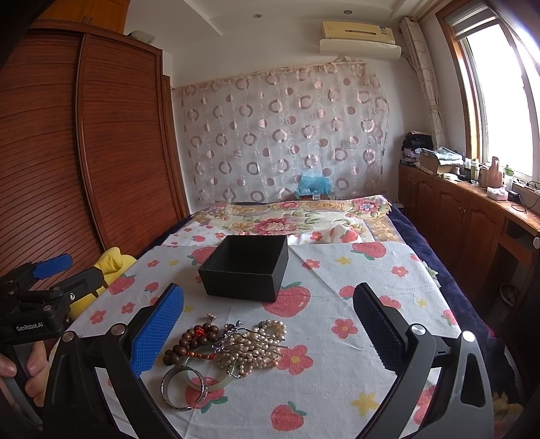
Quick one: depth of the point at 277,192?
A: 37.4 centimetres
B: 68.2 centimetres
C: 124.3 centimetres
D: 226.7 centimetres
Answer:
D
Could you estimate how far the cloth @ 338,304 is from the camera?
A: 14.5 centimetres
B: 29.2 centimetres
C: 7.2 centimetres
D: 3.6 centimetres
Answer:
B
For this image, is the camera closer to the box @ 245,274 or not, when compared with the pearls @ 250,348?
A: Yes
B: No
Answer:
B
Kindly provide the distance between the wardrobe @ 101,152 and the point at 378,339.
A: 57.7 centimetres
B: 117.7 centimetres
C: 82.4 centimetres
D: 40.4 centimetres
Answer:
B
